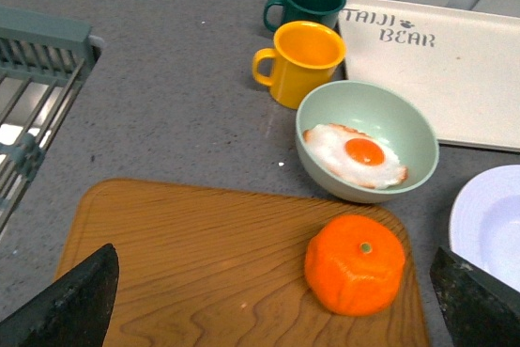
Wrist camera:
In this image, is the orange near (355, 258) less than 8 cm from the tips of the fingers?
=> No
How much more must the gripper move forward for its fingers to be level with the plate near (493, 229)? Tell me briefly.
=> 20.9 cm or so.
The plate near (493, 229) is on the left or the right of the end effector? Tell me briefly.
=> Confirmed: right.
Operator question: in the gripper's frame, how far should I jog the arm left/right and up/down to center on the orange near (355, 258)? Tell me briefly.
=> The gripper should go 7.2 cm right and 10.3 cm down.
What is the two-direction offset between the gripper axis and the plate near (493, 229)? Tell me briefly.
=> Move 23.5 cm right and 14.3 cm down.
